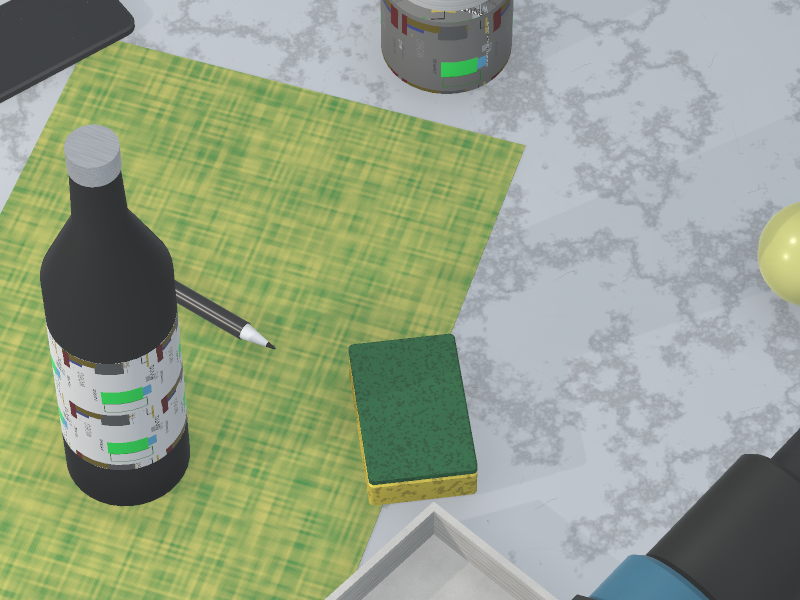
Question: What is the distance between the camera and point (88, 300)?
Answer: It's 1.91m away.

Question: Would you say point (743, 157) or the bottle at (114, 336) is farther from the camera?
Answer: Point (743, 157) is deeper.

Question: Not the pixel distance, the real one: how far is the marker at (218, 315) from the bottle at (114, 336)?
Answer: 0.22m

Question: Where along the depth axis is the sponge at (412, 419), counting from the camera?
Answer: I'd say 2.07m.

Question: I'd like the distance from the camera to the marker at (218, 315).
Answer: The marker at (218, 315) sits about 2.13m away.

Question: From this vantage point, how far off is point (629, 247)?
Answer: It's 2.18m away.

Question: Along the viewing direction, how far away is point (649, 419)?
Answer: Looks like 2.10m.

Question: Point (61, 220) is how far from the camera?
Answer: Roughly 2.19m from the viewpoint.

